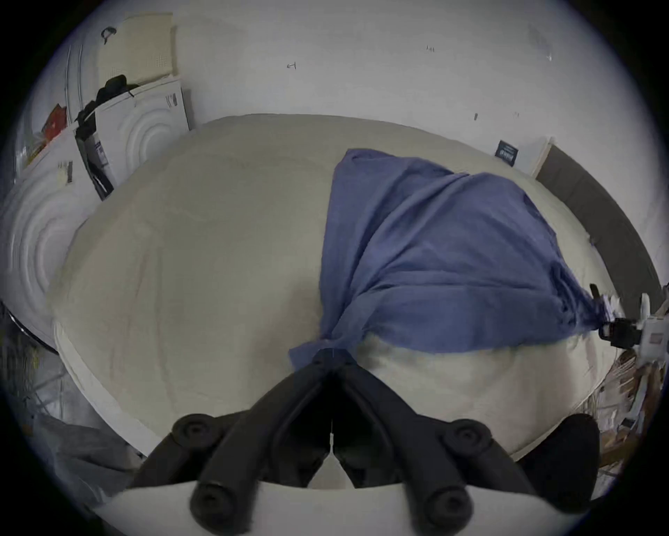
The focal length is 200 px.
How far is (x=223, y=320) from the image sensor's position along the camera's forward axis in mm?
167

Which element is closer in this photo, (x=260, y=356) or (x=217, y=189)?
(x=260, y=356)

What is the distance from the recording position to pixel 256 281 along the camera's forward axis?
0.638ft

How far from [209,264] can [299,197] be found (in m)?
0.159

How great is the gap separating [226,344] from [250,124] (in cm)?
82.9

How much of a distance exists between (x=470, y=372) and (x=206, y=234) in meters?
0.354

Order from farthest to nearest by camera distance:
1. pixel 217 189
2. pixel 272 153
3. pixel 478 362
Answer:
pixel 272 153, pixel 217 189, pixel 478 362

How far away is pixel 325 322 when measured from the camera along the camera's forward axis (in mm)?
171

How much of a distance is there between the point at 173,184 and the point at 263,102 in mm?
813

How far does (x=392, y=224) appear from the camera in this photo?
0.201 meters

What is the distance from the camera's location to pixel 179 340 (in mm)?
148

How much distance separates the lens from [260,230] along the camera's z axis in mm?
237

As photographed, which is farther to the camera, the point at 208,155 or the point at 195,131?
the point at 195,131

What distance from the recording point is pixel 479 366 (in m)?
0.153

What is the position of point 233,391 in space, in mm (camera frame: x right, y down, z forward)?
(-85, 102, 131)

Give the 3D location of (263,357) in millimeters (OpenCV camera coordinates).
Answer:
(-61, 76, 152)

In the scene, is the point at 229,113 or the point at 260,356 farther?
the point at 229,113

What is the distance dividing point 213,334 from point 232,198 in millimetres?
218

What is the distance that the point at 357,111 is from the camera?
0.784 metres

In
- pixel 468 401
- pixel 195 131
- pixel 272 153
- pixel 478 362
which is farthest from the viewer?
pixel 195 131

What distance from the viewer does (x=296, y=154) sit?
38.3cm

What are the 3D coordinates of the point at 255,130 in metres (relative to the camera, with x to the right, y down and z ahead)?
(-0.272, -0.471, 0.532)

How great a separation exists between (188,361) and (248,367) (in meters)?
0.063
